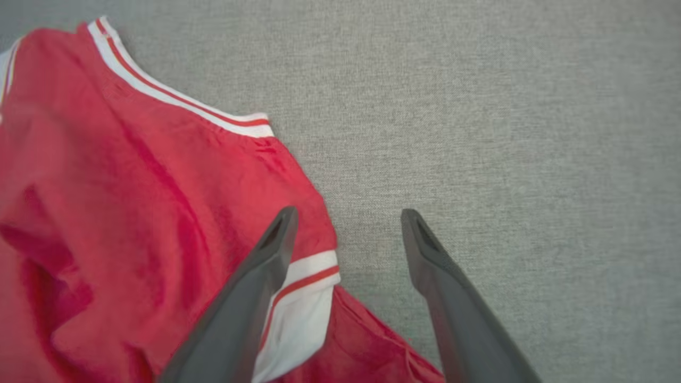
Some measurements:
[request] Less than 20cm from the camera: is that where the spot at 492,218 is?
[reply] Yes.
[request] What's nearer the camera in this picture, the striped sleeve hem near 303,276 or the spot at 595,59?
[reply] striped sleeve hem near 303,276
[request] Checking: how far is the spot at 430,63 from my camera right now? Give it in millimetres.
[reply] 147
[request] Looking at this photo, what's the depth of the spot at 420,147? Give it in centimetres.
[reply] 13.7
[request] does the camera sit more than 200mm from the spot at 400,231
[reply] No.
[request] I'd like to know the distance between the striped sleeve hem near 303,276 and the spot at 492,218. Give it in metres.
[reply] 0.095
